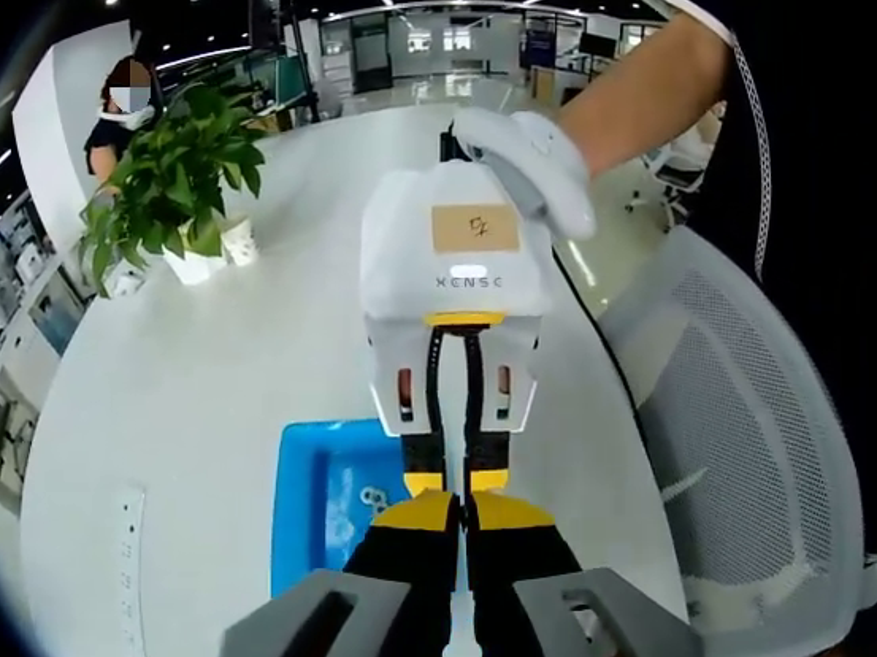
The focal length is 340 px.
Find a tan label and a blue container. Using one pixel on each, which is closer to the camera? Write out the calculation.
Tan label: pixel (462, 227), depth: about 9.5 cm
Blue container: pixel (338, 467), depth: about 27.9 cm
Depths: 9.5 < 27.9
Answer: tan label
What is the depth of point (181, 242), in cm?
34.5
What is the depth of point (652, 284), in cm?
32.2
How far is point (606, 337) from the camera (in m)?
0.382
